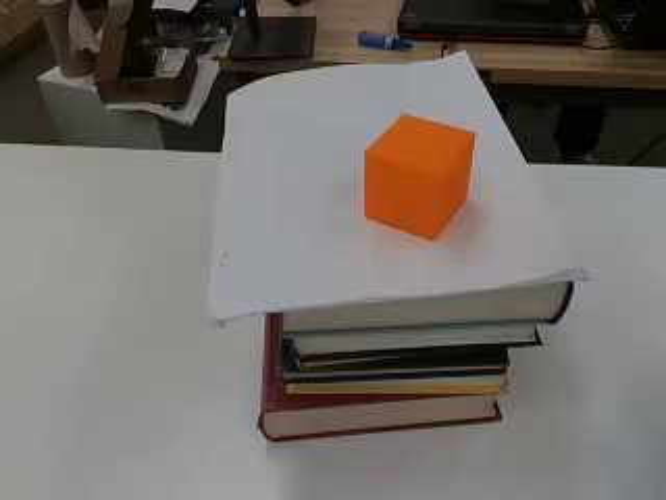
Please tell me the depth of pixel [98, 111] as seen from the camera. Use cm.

168.7

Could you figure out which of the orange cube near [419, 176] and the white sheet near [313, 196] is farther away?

white sheet

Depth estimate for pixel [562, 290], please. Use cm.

37.3

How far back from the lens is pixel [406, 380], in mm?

434

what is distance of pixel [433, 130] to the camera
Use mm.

386

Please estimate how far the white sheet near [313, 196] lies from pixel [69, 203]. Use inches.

15.6

